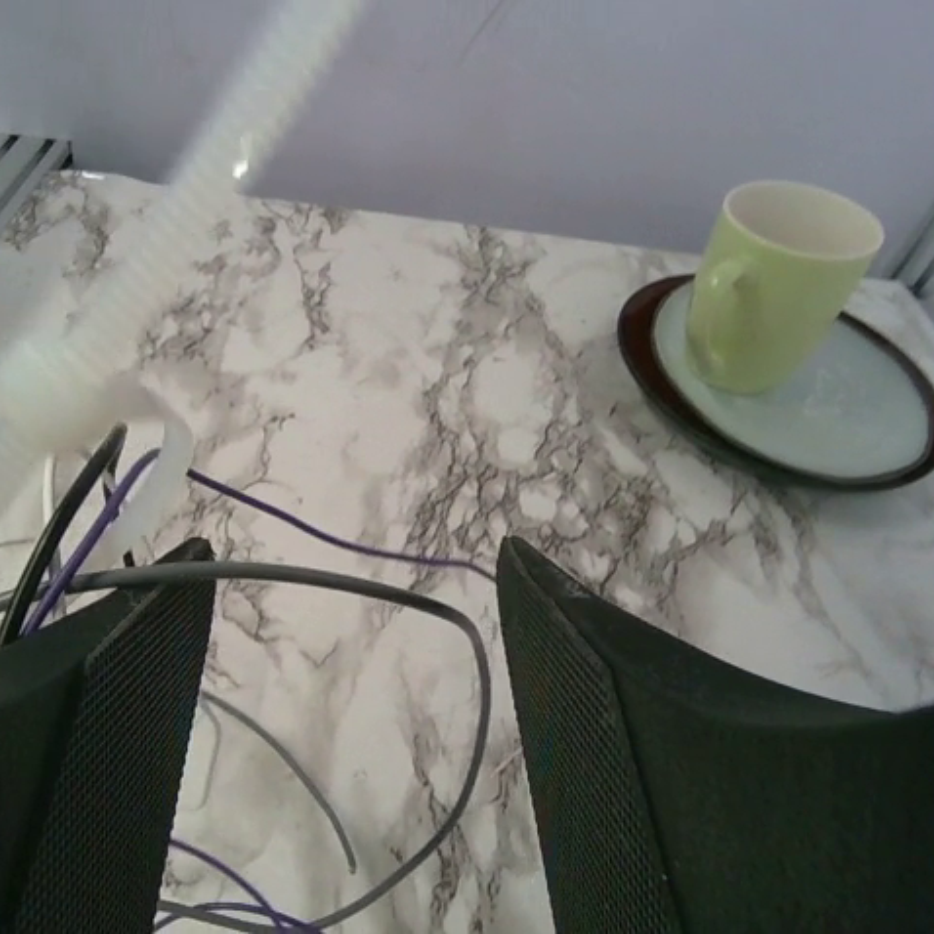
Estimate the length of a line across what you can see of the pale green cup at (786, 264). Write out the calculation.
Actual span ≈ 12.3 cm
Edges: (739, 391), (816, 186)
Span in pixels = sqrt((816 - 739)^2 + (391 - 186)^2) = 219 px
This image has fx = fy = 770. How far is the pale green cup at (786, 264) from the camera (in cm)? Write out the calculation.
Distance = focal length * actual span / span in pixels = 770 * 12.3 / 219 = 43.2 cm
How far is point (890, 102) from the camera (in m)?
0.58
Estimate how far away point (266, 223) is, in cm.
58.4
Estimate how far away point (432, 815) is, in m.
0.30
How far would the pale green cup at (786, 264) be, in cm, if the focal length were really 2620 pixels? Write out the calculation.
Distance = focal length * actual span / span in pixels = 2620 * 12.3 / 219 = 147.2 cm
